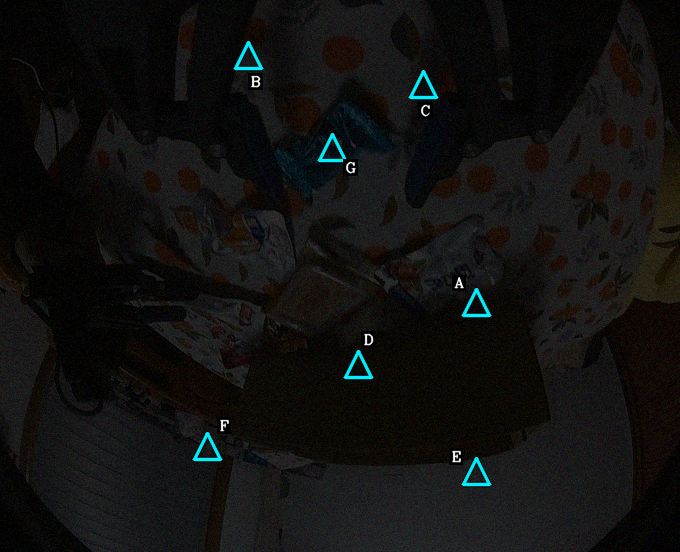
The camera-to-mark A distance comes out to 8.3 in.
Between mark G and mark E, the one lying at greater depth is mark E.
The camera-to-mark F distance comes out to 50.3 in.
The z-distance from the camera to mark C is 4.0 in.
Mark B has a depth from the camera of 3.8 in.
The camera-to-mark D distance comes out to 9.0 in.
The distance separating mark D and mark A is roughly 4.7 in.
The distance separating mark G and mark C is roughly 2.3 in.
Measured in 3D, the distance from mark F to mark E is 72.3 in.
